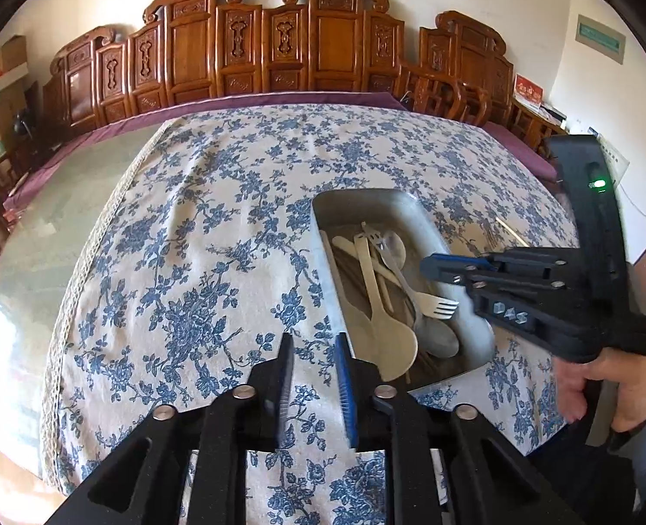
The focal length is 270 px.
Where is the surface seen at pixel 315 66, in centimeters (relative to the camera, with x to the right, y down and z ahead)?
(-2.7, -95.4, 103.5)

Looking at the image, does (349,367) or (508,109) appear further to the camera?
(508,109)

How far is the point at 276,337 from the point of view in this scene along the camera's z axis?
0.225 metres

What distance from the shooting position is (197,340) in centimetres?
21.5

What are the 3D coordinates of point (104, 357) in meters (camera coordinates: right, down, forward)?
(-0.217, 0.091, 0.185)

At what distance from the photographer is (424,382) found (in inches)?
8.11

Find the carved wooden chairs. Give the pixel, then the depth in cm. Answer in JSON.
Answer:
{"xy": [324, 45], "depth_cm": 97.1}

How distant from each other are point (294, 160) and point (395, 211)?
20.4 centimetres

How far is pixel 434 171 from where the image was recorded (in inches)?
17.40

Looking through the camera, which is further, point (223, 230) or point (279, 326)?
point (223, 230)

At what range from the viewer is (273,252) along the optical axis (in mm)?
286

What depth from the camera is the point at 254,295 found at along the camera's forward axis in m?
0.252

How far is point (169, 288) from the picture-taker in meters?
0.246

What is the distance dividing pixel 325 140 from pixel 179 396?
475 millimetres

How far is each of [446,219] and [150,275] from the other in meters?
0.392

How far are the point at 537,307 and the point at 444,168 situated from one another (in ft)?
1.408

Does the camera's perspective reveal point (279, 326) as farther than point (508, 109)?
No

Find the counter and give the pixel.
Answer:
(77, 222)

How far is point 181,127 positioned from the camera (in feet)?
1.677
